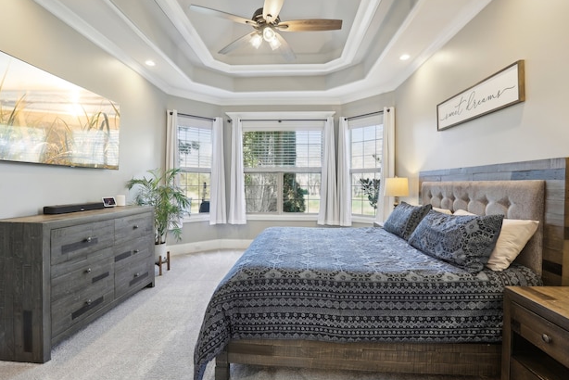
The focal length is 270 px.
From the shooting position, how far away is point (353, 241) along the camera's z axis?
253cm

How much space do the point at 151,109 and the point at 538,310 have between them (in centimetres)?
455

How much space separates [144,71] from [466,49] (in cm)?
388

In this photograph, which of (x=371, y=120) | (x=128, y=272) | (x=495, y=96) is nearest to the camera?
(x=495, y=96)

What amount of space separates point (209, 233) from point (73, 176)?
2.52 meters

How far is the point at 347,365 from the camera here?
161 centimetres

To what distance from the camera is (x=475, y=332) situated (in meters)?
1.56

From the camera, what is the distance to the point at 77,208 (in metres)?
2.40

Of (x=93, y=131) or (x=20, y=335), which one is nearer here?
(x=20, y=335)

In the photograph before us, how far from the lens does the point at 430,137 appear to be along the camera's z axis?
3181mm

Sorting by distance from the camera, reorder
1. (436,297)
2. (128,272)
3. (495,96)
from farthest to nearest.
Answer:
(128,272), (495,96), (436,297)

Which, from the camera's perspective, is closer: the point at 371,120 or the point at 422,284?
the point at 422,284

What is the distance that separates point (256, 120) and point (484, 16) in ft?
11.3

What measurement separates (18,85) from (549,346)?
3618 mm

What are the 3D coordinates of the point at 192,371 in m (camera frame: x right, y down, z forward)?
(-0.61, 1.18, 1.74)

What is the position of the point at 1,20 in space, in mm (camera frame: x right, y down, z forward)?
(-2102, -1256, 1921)

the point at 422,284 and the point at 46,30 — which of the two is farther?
the point at 46,30

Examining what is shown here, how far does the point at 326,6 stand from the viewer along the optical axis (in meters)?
3.34

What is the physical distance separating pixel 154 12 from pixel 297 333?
11.6 ft

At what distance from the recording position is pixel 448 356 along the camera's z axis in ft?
5.21

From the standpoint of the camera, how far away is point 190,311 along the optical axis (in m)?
2.53

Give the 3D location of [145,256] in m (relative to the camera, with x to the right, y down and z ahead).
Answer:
(-1.57, 0.75, 2.98)

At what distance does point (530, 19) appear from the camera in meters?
1.85
